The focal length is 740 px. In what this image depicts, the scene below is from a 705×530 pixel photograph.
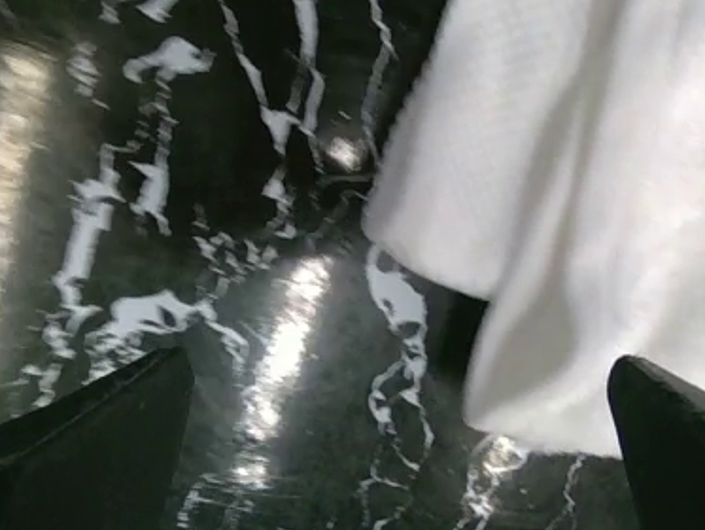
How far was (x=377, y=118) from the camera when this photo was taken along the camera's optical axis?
23.5 centimetres

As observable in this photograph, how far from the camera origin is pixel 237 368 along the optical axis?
24.7cm

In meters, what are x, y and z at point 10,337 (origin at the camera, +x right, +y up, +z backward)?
(-0.102, -0.022, -0.228)

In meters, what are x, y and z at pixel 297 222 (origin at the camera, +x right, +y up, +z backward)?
(-0.017, 0.014, -0.239)

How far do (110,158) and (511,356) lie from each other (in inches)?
5.76

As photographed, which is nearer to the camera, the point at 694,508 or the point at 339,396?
the point at 694,508

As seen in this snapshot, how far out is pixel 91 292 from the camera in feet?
0.76

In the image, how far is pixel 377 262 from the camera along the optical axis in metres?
0.25

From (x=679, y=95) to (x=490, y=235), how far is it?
80mm

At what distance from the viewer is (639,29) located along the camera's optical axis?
24.3 cm

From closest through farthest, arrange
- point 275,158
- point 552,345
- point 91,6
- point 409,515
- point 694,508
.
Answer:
point 694,508, point 91,6, point 275,158, point 552,345, point 409,515

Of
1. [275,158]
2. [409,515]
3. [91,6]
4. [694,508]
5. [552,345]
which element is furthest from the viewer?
[409,515]

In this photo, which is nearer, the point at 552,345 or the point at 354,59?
the point at 354,59

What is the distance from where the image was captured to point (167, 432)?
0.14m

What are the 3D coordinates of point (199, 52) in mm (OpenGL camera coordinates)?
(-44, 62, -219)

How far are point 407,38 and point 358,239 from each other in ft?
0.21

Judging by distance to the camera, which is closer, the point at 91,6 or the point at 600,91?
the point at 91,6

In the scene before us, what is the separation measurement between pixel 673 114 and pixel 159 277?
0.582 feet

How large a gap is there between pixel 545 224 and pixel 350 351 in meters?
0.08

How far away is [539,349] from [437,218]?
0.193 feet

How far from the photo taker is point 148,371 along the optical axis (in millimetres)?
133

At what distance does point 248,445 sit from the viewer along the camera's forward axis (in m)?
0.26

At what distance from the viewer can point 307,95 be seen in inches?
9.02
